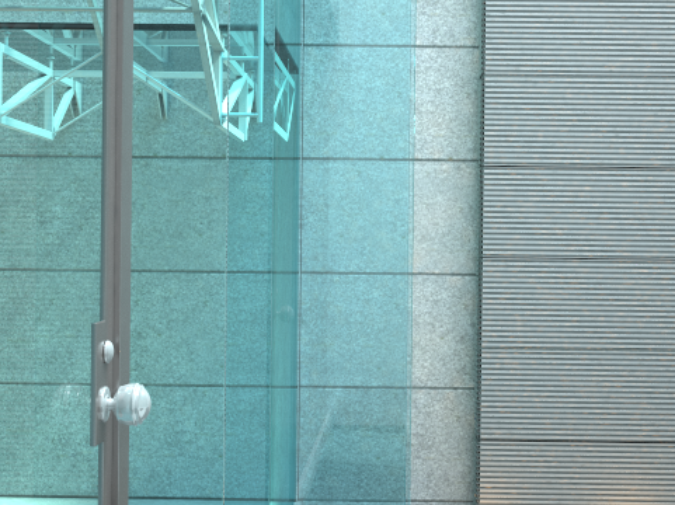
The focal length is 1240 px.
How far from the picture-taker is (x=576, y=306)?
4192 millimetres

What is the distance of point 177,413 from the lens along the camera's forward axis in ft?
6.51

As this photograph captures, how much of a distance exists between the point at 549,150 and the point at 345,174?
1829mm

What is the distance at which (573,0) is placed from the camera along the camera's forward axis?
4199 mm

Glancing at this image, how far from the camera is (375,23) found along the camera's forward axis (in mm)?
2515

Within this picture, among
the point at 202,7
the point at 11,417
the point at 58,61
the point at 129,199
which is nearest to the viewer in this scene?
the point at 11,417

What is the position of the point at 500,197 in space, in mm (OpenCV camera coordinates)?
(552, -188, 4202)

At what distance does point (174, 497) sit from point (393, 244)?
0.77 meters

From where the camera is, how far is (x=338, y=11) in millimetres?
2517

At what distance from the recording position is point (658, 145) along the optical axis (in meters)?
4.18

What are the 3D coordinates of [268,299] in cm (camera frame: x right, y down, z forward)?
(-14, 10, 253)

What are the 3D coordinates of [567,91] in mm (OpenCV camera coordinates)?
(780, -544, 4190)

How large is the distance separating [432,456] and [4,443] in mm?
3388

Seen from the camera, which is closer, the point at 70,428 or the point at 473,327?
the point at 70,428

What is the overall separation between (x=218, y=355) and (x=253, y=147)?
1.40ft

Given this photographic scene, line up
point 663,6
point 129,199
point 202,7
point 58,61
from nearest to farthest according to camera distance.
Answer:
point 58,61 < point 129,199 < point 202,7 < point 663,6

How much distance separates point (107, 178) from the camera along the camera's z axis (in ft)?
4.89

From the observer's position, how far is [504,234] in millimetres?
4211

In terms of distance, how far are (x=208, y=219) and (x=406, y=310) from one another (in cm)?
47

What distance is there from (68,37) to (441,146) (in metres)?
3.15

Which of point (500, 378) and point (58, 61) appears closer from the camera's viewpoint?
point (58, 61)

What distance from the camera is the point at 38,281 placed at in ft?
4.00

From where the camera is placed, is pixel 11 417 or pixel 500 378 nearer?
pixel 11 417
